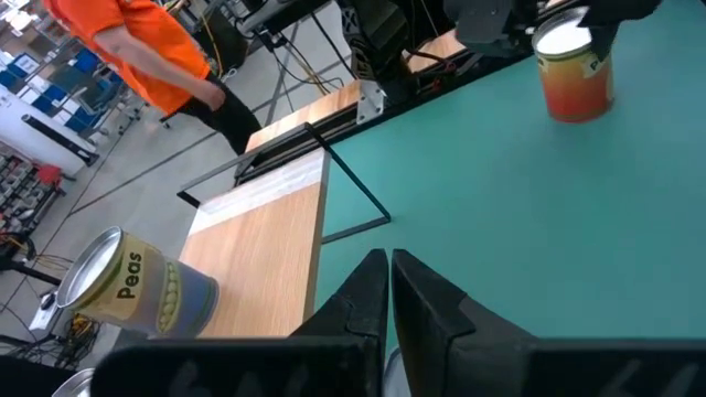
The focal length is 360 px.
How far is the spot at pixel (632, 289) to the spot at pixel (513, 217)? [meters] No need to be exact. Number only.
0.12
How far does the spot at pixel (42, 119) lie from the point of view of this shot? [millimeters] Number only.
4709
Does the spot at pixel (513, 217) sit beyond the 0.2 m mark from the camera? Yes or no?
Yes.
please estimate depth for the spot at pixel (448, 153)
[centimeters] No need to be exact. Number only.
48
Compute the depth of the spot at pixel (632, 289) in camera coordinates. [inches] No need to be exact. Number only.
11
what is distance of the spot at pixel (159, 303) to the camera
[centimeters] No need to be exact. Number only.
29
